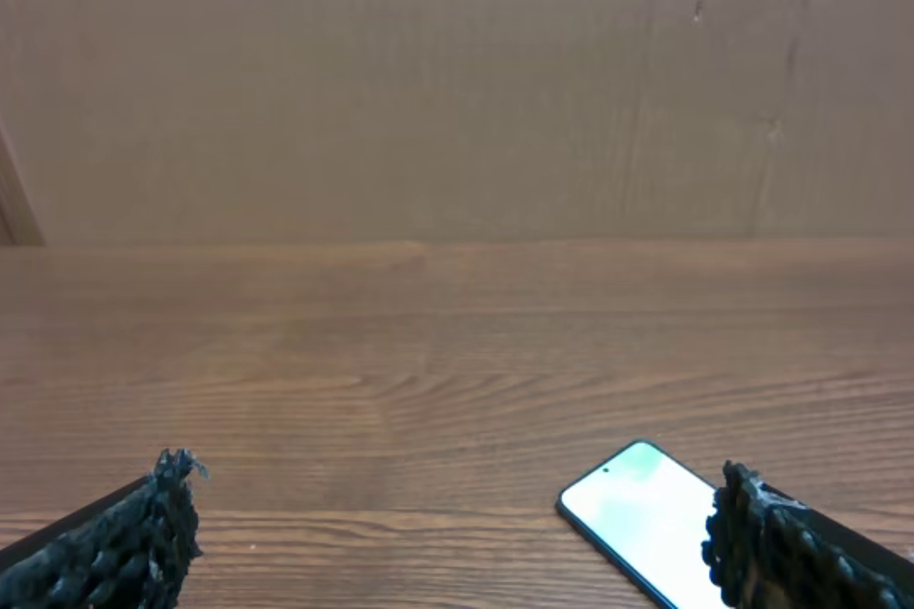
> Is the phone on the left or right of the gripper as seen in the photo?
right
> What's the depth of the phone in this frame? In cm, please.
29.0 cm
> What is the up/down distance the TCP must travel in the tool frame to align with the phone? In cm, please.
15.1 cm down
